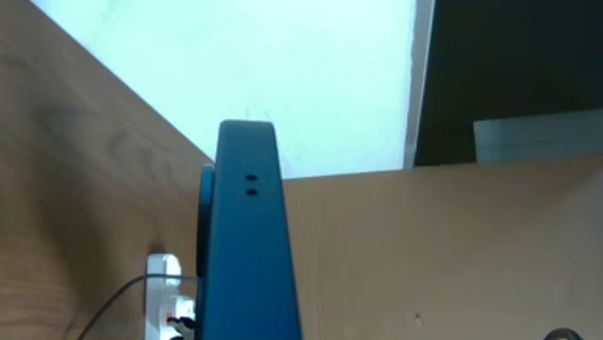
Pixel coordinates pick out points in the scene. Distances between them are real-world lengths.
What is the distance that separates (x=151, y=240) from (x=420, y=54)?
42.1 centimetres

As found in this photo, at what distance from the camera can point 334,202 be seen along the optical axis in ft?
3.560

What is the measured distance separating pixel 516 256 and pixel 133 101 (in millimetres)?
742

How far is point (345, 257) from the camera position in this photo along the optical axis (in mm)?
1050

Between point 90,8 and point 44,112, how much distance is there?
0.111 metres

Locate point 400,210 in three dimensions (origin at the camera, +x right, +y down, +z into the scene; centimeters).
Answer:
(19.2, 8.2, 105.2)

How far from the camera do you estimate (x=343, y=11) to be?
533 millimetres

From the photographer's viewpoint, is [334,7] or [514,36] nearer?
[334,7]

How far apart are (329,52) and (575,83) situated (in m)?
0.491

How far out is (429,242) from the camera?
1026 mm

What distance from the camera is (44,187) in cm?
45.8

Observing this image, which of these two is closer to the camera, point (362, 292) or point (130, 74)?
point (130, 74)

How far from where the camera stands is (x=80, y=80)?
1.755 ft

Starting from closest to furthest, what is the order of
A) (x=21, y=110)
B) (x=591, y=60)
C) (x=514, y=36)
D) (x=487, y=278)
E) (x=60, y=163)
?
1. (x=21, y=110)
2. (x=60, y=163)
3. (x=514, y=36)
4. (x=591, y=60)
5. (x=487, y=278)

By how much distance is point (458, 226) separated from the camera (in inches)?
40.29

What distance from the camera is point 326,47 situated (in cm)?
59.8

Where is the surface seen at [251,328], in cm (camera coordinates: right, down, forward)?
(-0.8, 2.4, 7.5)

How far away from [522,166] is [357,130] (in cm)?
36.8

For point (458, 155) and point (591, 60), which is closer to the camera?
point (591, 60)

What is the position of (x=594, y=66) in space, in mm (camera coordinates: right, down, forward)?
(439, -156, 840)

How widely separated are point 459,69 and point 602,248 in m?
0.447

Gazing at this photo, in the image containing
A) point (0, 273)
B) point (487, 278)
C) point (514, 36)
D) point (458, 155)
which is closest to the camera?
point (0, 273)

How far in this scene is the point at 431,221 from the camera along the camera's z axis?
40.74 inches
